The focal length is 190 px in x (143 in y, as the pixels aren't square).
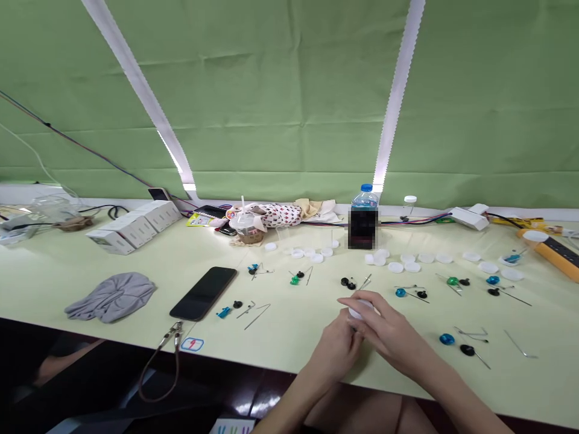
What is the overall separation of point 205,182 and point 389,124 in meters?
0.696

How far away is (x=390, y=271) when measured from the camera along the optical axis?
463 mm

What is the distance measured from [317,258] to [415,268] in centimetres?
25.2

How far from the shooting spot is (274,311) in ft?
1.359

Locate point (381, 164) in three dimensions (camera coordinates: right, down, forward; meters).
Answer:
(0.299, -0.226, 0.596)

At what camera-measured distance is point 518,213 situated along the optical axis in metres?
0.608

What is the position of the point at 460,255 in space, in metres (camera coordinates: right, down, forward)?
(0.468, 0.138, 0.480)

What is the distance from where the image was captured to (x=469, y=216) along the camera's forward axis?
0.542m

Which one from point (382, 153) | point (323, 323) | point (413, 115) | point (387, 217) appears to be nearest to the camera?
point (323, 323)

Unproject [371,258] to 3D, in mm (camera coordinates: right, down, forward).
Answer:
(218, 147, 489)

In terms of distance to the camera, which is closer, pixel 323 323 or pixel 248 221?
pixel 323 323

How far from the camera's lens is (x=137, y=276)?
0.575 m

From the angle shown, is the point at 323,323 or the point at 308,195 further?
the point at 308,195

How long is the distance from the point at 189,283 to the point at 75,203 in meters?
1.066

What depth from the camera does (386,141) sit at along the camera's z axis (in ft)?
1.845

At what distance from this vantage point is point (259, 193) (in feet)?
2.424

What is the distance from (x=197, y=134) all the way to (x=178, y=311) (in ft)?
2.279

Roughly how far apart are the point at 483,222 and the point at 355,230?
1.327 feet

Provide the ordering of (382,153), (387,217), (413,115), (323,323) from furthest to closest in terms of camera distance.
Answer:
(387,217) > (382,153) > (413,115) > (323,323)

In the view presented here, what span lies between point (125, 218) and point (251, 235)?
1.558 ft

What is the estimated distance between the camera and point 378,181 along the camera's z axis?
2.054ft

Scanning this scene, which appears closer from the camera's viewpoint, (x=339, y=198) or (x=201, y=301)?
(x=201, y=301)

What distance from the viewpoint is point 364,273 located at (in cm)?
47.1
